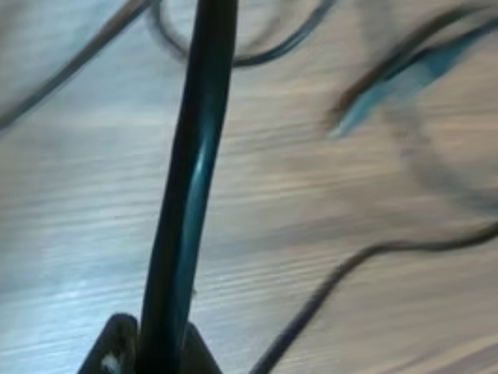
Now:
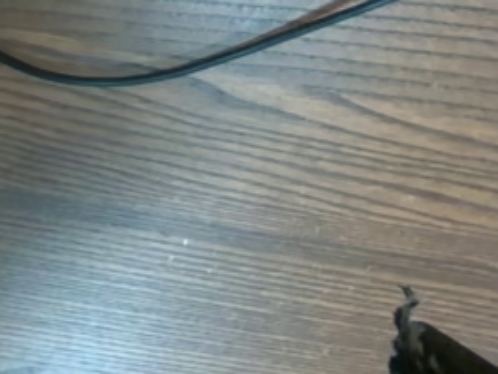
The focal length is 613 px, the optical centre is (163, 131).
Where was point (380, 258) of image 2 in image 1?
[277, 235]
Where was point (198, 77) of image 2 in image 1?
[32, 123]
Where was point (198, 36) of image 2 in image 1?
[17, 83]
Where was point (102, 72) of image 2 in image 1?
out of view
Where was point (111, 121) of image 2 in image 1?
out of view
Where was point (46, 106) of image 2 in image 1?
out of view
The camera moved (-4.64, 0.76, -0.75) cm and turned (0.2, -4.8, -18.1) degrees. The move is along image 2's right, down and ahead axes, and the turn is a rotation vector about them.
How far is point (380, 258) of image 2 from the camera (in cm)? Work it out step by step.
Same point in image 1: (277, 235)
Lens distortion: small
With the camera's turn undone = (277, 235) rotated by (-0.2, 4.8, 18.1) degrees = (291, 278)
Disparity in x = 291 − 380 = -89 px
Pixels from centre = 291 − 163 = 128 px
Depth = (focal length × move right − pixels from centre × move ahead) / disparity = (613 × (-4.64) − 128 × (-0.75)) / (-89) = (-2844.32 − (-96)) / (-89) = -2748.32 / (-89) = 30.9 cm
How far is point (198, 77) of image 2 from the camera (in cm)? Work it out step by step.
Same point in image 1: (32, 123)
Lens distortion: small
With the camera's turn undone = (32, 123) rotated by (-0.2, 4.8, 18.1) degrees = (93, 93)
Disparity in x = 93 − 198 = -105 px
Pixels from centre = 93 − 163 = -70 px
Depth = (focal length × move right − pixels from centre × move ahead) / disparity = (613 × (-4.64) − (-70) × (-0.75)) / (-105) = (-2844.32 − 52.5) / (-105) = -2896.82 / (-105) = 27.6 cm
